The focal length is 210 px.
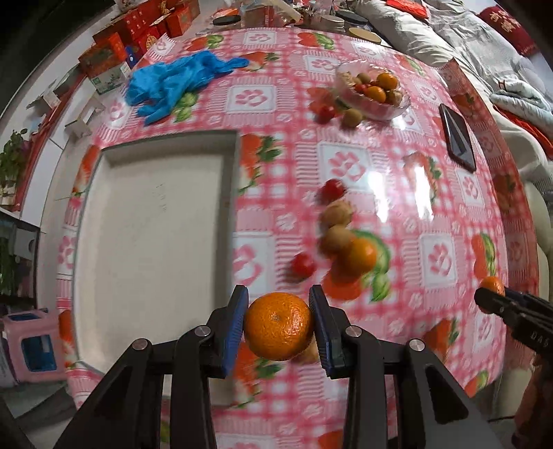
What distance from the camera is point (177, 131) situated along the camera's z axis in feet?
0.836

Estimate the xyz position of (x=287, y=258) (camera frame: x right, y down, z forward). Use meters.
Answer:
(0.009, 0.024, 0.220)

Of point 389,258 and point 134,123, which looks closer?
point 389,258

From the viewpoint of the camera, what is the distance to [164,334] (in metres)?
0.192

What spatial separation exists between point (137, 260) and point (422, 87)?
2.095 feet

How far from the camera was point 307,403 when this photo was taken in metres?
0.182

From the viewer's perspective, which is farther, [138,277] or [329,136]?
[329,136]

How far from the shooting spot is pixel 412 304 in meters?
0.211

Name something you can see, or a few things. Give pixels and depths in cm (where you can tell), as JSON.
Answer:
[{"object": "white tray", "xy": [152, 221], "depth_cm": 21.9}, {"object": "tomato", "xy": [325, 114], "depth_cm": 25.6}, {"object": "kiwi", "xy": [352, 117], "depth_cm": 25.0}, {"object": "black phone", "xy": [457, 136]}, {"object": "walnut", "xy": [337, 214], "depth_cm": 21.1}, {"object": "glass bowl", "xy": [373, 91]}]

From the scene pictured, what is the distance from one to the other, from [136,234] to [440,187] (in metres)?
0.426

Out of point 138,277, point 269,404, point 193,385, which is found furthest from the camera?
point 138,277

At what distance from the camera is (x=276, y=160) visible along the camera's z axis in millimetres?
247

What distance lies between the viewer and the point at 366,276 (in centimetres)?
21.8

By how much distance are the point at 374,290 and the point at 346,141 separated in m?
0.194

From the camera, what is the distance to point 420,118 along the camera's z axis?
0.286 metres

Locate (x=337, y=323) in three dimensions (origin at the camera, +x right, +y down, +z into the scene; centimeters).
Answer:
(2.5, 3.8, 8.4)

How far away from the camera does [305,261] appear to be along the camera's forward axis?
0.666ft

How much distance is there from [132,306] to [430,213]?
1.302 feet
